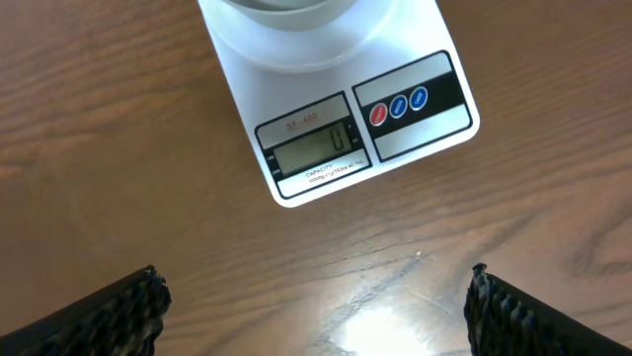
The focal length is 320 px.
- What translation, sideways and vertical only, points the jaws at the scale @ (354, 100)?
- Right by 2.5 cm, up by 2.4 cm
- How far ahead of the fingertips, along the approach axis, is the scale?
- 14.9 cm
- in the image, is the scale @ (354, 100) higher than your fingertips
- Yes
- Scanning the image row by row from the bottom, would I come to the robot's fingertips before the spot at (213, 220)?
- Yes
